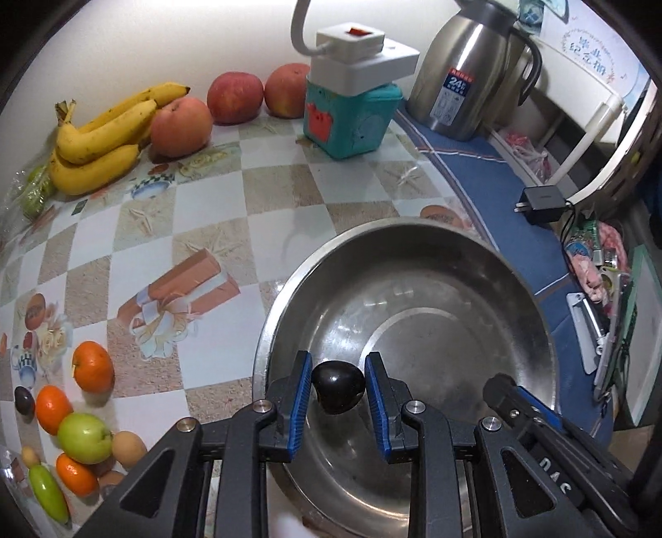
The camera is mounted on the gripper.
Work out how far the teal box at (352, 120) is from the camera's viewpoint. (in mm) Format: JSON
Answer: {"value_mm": 196}
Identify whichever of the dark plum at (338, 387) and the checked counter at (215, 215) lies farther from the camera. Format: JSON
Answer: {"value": "checked counter"}
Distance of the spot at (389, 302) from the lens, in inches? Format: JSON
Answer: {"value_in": 7.3}
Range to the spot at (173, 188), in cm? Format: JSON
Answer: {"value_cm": 19.4}
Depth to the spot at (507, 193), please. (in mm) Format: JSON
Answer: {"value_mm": 289}
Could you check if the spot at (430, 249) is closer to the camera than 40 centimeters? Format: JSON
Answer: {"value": true}
